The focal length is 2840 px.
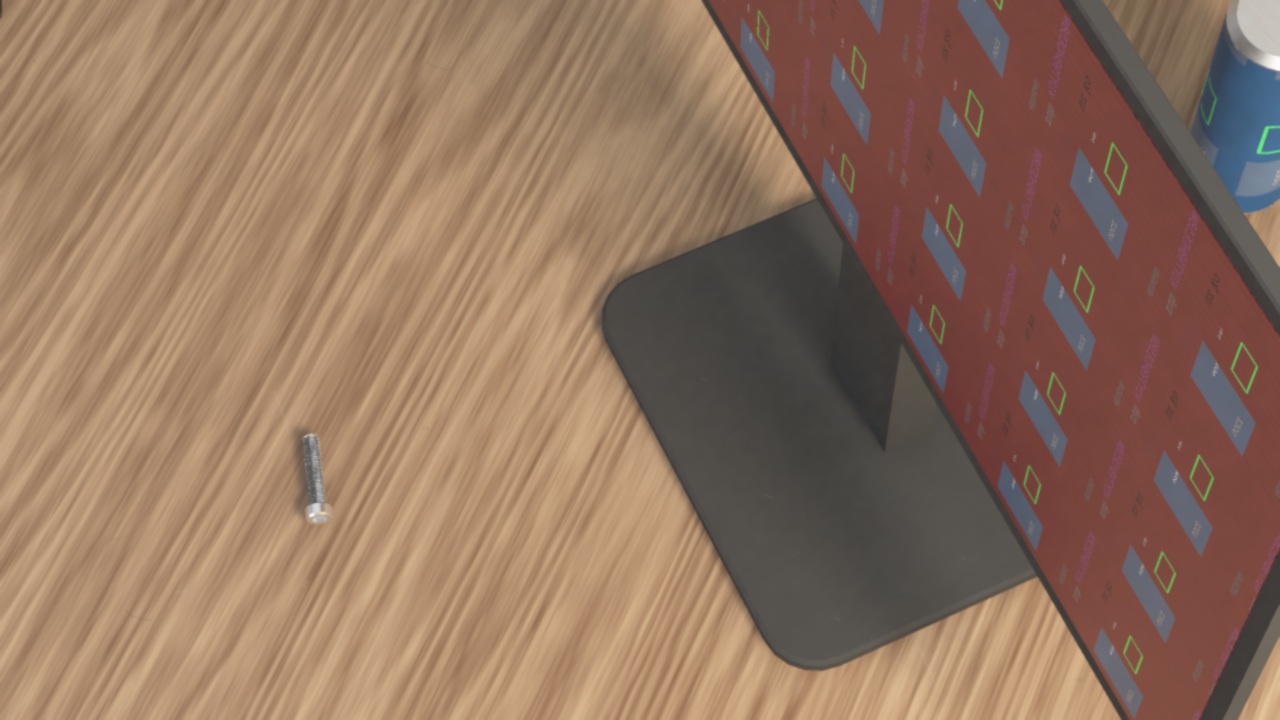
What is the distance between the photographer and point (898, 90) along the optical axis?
1058 mm

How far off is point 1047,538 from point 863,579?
196mm

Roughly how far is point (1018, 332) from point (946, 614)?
27.6 centimetres

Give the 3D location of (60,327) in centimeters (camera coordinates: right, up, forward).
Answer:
(-27.9, 1.6, 136.6)

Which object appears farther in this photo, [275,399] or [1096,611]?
[275,399]

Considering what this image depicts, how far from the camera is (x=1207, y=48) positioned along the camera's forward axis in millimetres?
1433

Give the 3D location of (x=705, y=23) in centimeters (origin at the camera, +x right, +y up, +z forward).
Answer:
(3.3, 17.1, 144.3)

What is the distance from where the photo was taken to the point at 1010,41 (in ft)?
3.052

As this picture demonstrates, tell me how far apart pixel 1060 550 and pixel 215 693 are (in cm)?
40.5

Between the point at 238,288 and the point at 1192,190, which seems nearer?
the point at 1192,190

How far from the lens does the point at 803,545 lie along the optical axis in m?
1.298

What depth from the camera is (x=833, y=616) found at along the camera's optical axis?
1.282 m

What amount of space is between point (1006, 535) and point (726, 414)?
5.58 inches

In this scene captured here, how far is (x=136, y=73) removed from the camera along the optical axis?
143.3 cm

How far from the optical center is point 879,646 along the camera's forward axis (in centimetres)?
128.1

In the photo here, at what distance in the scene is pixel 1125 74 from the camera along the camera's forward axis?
0.855 m

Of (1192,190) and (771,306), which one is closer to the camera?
(1192,190)
